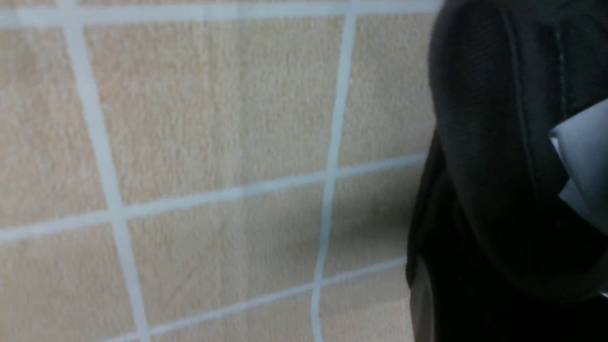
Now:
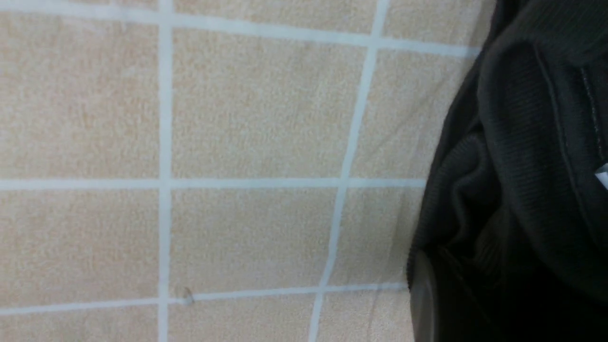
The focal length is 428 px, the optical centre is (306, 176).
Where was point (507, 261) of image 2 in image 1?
on the gripper
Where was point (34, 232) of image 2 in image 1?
out of view
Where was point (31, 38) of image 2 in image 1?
out of view
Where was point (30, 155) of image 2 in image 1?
out of view
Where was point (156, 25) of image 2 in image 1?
moved
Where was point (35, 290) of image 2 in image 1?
out of view
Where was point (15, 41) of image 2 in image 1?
out of view
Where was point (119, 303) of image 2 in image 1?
out of view
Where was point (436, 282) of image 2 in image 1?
on the gripper
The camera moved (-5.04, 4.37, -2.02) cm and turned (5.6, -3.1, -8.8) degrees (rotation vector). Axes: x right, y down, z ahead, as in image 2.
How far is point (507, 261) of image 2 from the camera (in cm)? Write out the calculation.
Match in image 1: it moves with the camera, so can't triangulate
Depth by eye ~ 10.7 cm
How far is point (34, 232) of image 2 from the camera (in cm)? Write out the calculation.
Match in image 1: out of view, so can't triangulate
Depth by eye ~ 10.6 cm
